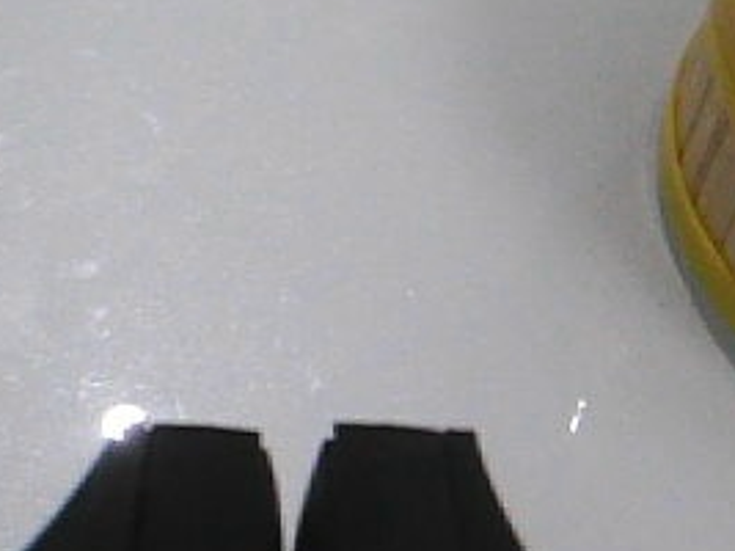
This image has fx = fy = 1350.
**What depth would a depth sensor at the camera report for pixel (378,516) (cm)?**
10.2 cm

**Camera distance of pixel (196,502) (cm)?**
10.2 cm

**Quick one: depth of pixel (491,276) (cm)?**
39.1 cm

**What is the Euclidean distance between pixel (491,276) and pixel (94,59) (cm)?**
14.7 cm

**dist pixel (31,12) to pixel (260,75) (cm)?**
8.0 cm

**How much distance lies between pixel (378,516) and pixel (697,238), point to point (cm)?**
30.5 cm

